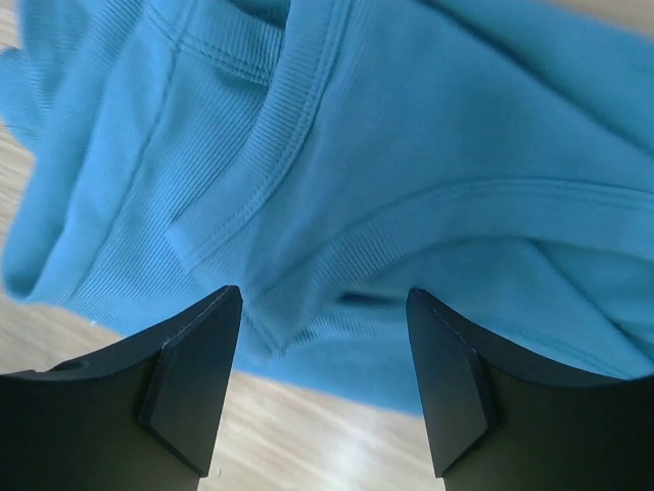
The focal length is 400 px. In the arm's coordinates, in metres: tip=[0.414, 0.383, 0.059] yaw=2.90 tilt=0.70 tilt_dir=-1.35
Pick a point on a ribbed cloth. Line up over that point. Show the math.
Ribbed cloth: pixel (328, 158)
Where the gripper would land: (325, 289)
Error right in the image ≈ 0.001 m
Error up in the image ≈ 0.049 m
Image right, in the arm's axes = (cos(yaw), sin(yaw)) = (cos(2.90), sin(2.90)) = (-0.971, 0.239)
Image up, in the arm's axes = (-sin(yaw), cos(yaw)) = (-0.239, -0.971)
Move = error right × image right + error up × image up = 0.001 × (-0.971, 0.239) + 0.049 × (-0.239, -0.971) = (-0.013, -0.047) m
New position = tip + move = (0.414, 0.383) + (-0.013, -0.047) = (0.401, 0.336) m
Distance to move = √((-0.013)² + (-0.047)²) = 0.049 m
Lined up before moving (within 0.02 m)? 0.049 ≥ 0.02, so no
